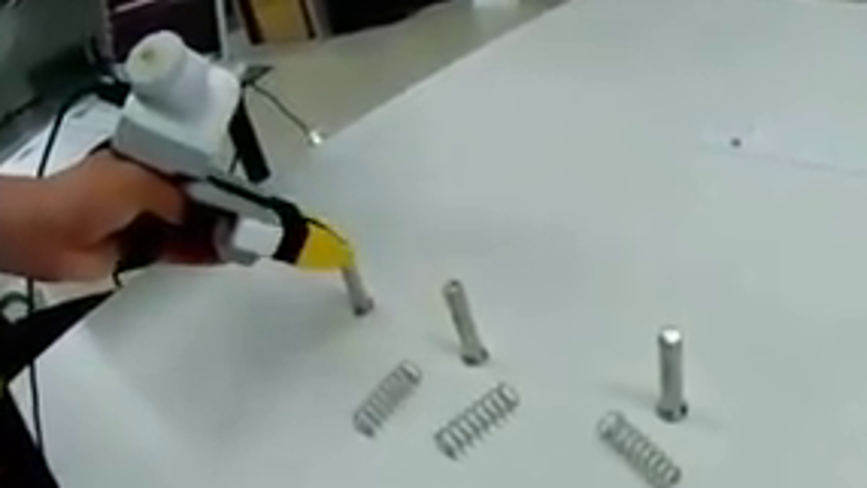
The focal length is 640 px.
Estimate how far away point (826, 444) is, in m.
0.300
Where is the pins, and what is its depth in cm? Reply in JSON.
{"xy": [465, 322], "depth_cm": 38.2}
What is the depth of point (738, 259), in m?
0.436
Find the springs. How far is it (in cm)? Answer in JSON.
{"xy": [477, 422], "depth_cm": 35.8}
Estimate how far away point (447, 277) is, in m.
0.486
